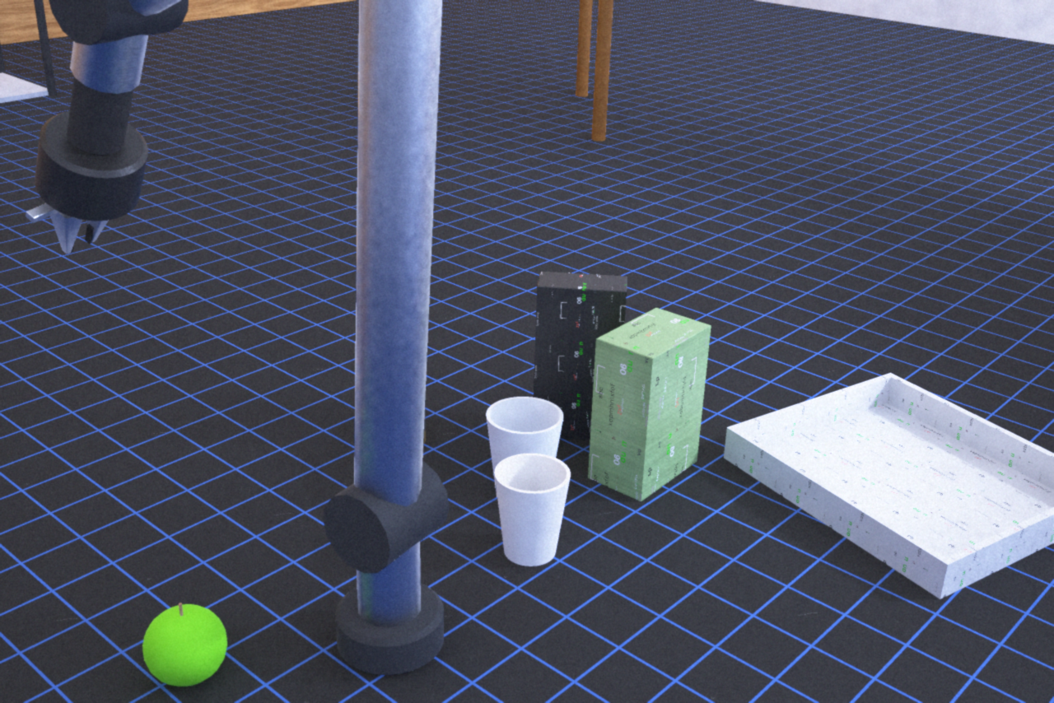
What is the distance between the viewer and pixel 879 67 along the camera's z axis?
3043mm

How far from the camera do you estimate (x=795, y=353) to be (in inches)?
56.48

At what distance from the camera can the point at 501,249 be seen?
173.6cm

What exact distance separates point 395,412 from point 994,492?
0.660 metres

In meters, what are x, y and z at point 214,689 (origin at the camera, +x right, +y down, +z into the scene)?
(-0.235, 0.254, 0.870)

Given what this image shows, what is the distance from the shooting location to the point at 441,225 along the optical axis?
1.829m

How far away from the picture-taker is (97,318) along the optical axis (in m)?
1.473

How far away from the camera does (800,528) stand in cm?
108.7

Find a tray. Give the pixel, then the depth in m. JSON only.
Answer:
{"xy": [907, 479], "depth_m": 1.165}

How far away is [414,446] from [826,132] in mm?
1817

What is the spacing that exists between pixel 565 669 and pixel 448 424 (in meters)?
0.403

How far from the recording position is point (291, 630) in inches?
36.78

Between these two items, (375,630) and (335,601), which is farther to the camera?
(335,601)

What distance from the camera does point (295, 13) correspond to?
3548 millimetres

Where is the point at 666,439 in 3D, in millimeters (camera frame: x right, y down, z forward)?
(135, 85, 1122)

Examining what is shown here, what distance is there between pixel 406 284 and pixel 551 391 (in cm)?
46.3

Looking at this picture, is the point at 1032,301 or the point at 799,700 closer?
the point at 799,700

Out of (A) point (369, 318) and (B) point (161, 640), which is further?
(B) point (161, 640)
